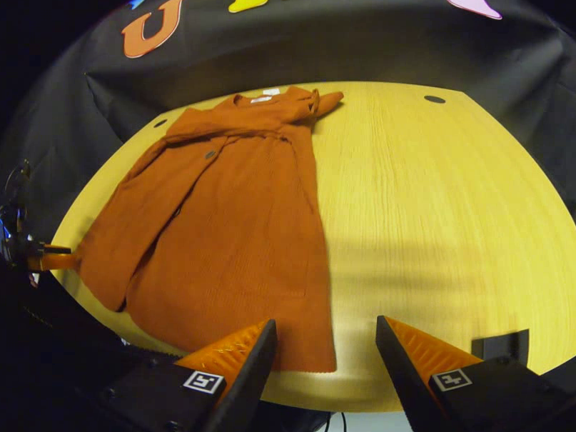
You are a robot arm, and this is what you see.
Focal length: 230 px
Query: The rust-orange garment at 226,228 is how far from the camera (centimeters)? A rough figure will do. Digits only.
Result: 24
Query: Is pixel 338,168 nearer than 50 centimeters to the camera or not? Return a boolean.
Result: true
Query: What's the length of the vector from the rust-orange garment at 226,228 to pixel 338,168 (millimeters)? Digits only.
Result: 155
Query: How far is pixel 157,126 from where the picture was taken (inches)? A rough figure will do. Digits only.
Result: 24
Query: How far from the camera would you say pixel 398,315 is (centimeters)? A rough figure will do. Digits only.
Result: 15
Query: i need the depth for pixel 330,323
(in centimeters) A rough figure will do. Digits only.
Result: 15
